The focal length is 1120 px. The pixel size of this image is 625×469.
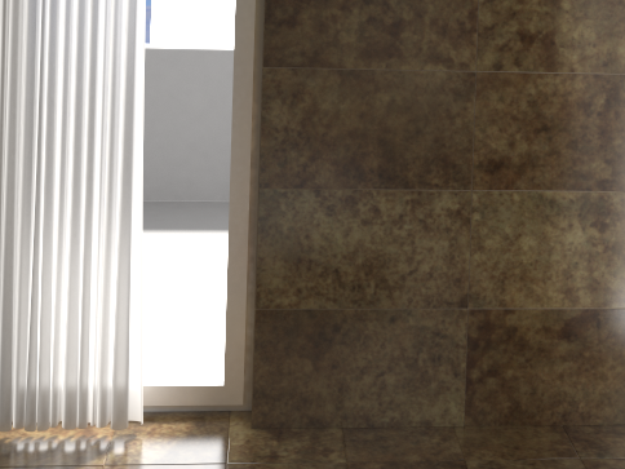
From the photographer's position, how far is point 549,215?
3.45 meters

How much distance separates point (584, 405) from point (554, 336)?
23cm

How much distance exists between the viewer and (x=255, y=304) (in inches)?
137

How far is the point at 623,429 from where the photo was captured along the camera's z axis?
362 centimetres

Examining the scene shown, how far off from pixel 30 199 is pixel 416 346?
3.99 feet

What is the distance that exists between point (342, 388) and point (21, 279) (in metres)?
0.99

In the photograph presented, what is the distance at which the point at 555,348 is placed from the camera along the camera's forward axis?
357cm

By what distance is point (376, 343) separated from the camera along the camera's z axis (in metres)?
3.54

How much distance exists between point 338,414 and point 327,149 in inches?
31.2

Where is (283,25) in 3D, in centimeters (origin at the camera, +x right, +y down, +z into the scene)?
(-9, -60, 325)

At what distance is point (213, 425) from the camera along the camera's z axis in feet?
11.9

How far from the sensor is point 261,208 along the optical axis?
341 cm

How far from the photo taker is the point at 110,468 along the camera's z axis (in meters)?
3.37

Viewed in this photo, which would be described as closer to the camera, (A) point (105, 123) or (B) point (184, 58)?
(A) point (105, 123)

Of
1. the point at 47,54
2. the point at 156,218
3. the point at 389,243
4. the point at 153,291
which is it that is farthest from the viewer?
the point at 156,218

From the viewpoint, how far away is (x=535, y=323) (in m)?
3.54

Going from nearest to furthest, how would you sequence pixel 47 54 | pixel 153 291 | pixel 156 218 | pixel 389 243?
1. pixel 47 54
2. pixel 389 243
3. pixel 153 291
4. pixel 156 218

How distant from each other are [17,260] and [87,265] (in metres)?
0.21

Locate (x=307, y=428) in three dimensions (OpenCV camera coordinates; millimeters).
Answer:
(-8, 549, 3603)

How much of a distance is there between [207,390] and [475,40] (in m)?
1.34

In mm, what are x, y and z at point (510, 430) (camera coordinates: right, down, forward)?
(597, 565, 3600)

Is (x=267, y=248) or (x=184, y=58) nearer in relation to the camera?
(x=267, y=248)

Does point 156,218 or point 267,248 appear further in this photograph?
point 156,218
